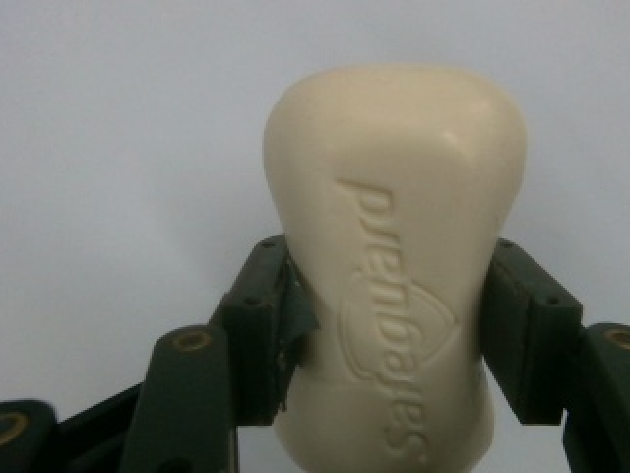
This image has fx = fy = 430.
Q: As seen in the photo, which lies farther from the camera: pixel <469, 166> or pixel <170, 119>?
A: Pixel <170, 119> sits farther back.
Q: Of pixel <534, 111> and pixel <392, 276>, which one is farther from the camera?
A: That would be pixel <534, 111>.
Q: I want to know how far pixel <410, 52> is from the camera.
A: That's 184 mm.
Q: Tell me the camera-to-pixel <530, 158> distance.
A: It's about 180 mm away.
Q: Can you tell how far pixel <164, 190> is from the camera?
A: I'd estimate 166 mm.
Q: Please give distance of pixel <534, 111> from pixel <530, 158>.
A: 23 mm or so.
